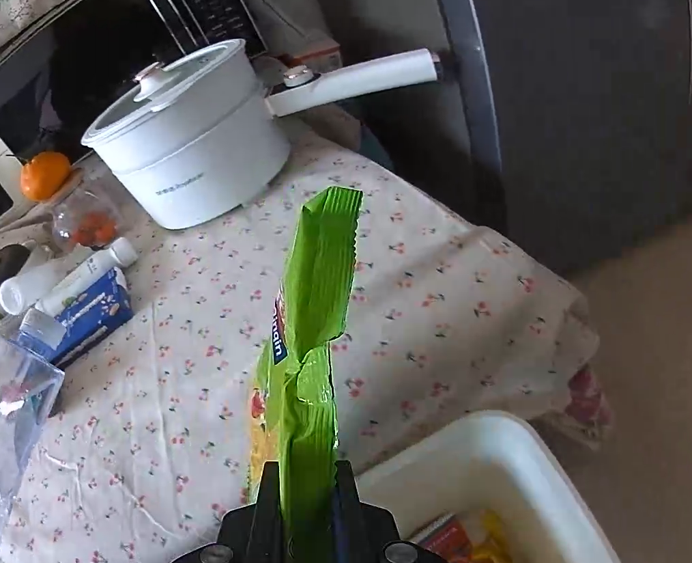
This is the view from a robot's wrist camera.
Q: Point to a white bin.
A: x=558, y=495
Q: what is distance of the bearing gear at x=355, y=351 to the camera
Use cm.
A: This image doesn't seem to have a bearing gear in it.
